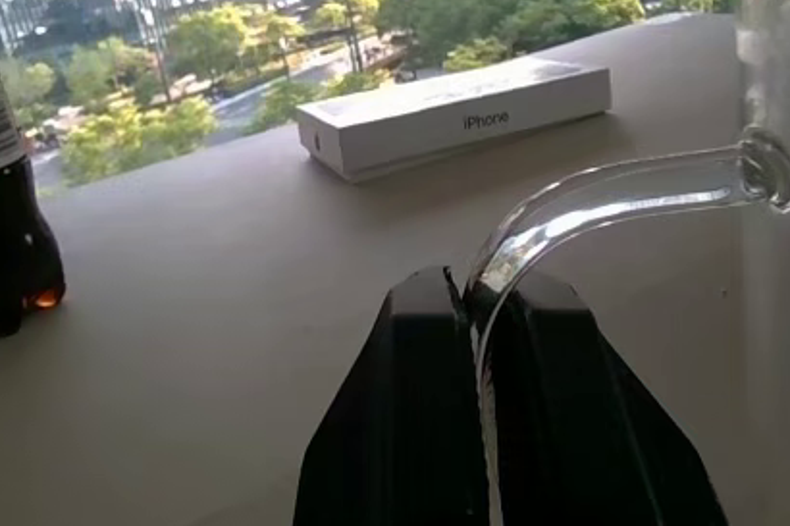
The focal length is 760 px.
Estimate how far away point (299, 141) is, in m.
0.513
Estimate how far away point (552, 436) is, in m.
0.065
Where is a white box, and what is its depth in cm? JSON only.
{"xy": [374, 133], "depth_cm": 41.5}
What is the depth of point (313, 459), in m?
0.069
